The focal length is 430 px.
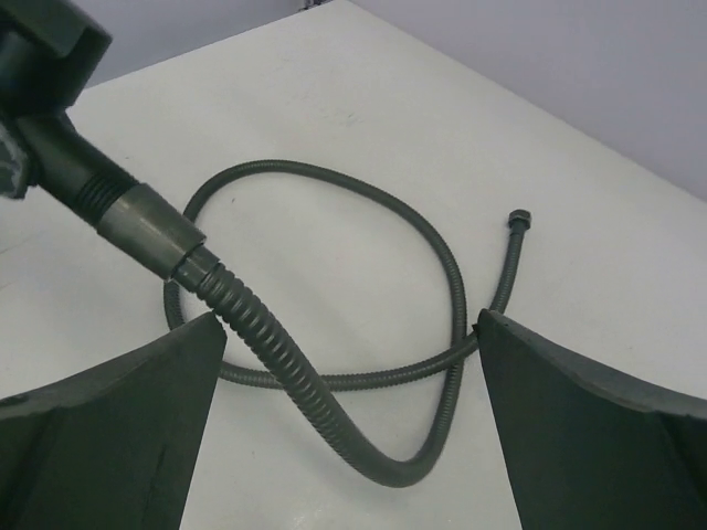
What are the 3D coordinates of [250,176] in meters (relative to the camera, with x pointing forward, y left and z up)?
(0.492, 0.119, 0.108)

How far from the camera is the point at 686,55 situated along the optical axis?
458 millimetres

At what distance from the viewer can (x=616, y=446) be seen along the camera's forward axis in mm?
71

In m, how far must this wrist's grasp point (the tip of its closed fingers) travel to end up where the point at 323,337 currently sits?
0.24

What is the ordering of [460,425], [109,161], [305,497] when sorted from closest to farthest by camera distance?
[109,161], [305,497], [460,425]

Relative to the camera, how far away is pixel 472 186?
1.656ft

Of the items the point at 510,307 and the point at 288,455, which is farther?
the point at 510,307

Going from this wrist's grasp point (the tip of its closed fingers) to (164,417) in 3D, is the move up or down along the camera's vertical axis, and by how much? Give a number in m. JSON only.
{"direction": "down", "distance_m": 0.018}

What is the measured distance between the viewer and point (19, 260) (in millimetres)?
409

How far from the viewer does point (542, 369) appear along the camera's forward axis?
0.320ft

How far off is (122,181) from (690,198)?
62.0 centimetres

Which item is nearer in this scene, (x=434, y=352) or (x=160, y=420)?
(x=160, y=420)

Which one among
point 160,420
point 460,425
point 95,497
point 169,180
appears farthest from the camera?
point 169,180

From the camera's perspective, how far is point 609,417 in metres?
0.07

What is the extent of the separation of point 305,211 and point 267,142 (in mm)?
123

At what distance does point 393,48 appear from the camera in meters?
0.68

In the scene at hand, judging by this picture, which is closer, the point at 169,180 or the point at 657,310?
the point at 657,310

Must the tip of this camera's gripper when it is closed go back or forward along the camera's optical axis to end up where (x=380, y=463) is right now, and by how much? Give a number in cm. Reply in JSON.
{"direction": "forward", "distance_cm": 5.9}

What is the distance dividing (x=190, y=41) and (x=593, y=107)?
24.43 inches

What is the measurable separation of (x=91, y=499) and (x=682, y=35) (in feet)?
2.02

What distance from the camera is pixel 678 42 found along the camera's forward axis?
456mm

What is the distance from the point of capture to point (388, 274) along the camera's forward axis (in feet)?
1.39

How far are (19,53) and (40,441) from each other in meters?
0.11

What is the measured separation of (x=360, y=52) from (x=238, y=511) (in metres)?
0.63

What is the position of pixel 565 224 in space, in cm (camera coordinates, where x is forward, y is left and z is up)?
(47.8, -23.5, 5.2)

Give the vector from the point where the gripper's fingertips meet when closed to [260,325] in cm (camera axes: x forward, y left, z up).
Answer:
(-0.4, 3.1, -0.1)

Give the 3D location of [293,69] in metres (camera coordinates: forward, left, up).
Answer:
(0.625, 0.089, 0.294)
